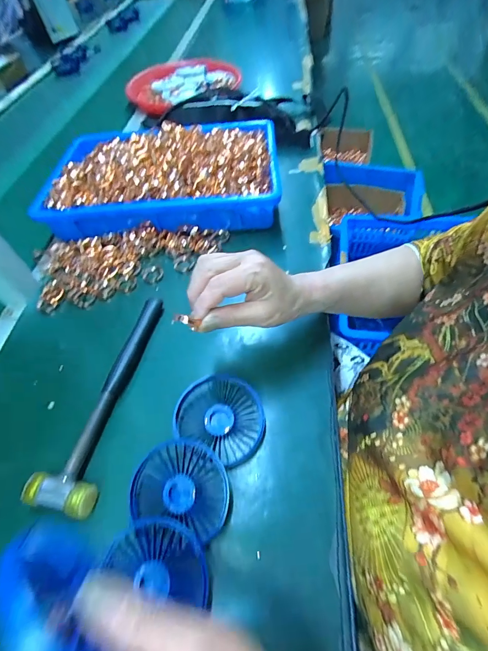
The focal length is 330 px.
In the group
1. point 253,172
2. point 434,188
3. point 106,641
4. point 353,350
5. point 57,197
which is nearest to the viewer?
point 106,641

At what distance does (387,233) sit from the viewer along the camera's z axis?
1.03 metres

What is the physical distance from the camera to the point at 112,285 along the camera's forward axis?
17.32 inches

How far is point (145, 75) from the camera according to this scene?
79.6cm

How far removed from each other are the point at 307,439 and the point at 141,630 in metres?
0.20

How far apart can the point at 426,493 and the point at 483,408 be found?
59mm

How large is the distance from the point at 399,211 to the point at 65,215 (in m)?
1.20

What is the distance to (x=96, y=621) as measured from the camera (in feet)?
0.48

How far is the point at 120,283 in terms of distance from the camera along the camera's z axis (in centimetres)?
44.6

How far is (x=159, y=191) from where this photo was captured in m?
0.46

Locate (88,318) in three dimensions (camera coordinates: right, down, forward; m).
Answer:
(-0.202, -0.009, 0.421)

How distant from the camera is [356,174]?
4.084 feet

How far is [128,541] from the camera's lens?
10.71 inches

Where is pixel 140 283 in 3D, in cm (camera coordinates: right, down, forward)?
(-14.2, -5.8, 44.6)

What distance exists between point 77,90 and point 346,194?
1003 mm

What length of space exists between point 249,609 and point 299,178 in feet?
1.92

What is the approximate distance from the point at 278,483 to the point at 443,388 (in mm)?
168

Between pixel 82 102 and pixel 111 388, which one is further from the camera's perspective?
pixel 82 102

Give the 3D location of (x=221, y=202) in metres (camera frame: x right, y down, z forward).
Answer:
(-0.032, -0.170, 0.452)

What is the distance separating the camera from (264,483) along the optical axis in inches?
11.73

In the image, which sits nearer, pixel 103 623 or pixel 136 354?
pixel 103 623

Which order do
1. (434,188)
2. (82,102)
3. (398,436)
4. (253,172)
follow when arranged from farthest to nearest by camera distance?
(434,188) > (82,102) > (253,172) > (398,436)

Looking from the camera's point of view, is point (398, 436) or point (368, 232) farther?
point (368, 232)
